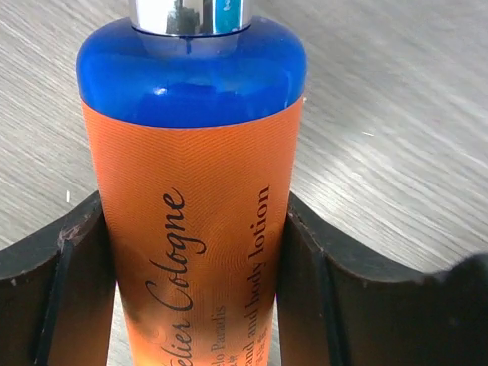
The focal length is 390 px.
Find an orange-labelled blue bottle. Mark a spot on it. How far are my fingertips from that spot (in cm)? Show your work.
Where the fingertips would meet: at (195, 196), depth ≈ 14.9 cm
Orange-labelled blue bottle: at (191, 92), depth ≈ 7.5 cm
Forward = object depth - fingertip depth = 7.5 - 14.9 = -7.4 cm
Right of the fingertips ≈ 0.0 cm
Down from the fingertips ≈ -2.8 cm
Straight-line distance = sqrt(forward^2 + right^2 + down^2) = sqrt((-7.4)^2 + 0.0^2 + (-2.8)^2) = 7.9 cm
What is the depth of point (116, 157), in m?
0.09
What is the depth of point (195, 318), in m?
0.11
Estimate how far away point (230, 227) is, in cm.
9.2
